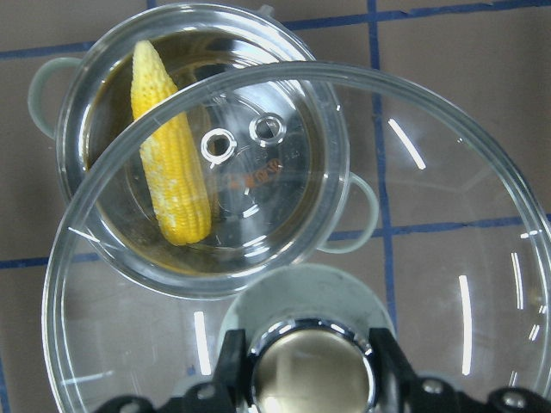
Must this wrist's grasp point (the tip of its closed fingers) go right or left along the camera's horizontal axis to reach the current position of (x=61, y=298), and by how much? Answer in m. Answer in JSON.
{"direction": "left", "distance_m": 0.116}

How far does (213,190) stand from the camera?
1.259 ft

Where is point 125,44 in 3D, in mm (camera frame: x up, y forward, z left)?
(130, 321, 122)

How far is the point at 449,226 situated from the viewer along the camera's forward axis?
458 millimetres

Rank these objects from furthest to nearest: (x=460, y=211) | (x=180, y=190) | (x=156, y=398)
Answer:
1. (x=460, y=211)
2. (x=156, y=398)
3. (x=180, y=190)

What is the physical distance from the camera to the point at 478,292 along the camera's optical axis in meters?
0.466

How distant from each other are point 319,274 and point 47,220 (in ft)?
1.384

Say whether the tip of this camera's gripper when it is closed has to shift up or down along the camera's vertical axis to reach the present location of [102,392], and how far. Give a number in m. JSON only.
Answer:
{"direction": "down", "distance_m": 0.126}

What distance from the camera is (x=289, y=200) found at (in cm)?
38.3

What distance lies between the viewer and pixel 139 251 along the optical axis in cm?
33.7

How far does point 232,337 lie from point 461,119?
0.142 meters

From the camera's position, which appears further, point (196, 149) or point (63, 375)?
point (196, 149)

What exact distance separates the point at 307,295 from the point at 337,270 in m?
0.018

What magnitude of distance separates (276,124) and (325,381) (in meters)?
0.294

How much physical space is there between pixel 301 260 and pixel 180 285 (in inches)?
4.18

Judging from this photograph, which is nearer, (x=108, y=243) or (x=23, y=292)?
(x=108, y=243)

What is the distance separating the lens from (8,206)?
467 mm

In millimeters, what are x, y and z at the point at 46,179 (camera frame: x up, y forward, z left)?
(31, 462, 266)

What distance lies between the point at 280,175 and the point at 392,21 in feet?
0.706

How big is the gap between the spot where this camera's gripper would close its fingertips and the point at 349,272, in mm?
316

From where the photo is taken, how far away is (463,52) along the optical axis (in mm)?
437

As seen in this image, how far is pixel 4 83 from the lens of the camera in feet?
1.483

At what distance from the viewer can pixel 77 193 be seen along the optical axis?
0.192 metres

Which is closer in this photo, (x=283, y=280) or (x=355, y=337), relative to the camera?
(x=355, y=337)

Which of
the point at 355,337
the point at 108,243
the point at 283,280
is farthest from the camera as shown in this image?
the point at 108,243

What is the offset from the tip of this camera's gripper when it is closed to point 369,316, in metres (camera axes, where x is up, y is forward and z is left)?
(0.016, -0.009, -0.023)

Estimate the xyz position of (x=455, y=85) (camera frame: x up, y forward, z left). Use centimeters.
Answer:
(13.4, 44.1, -19.6)
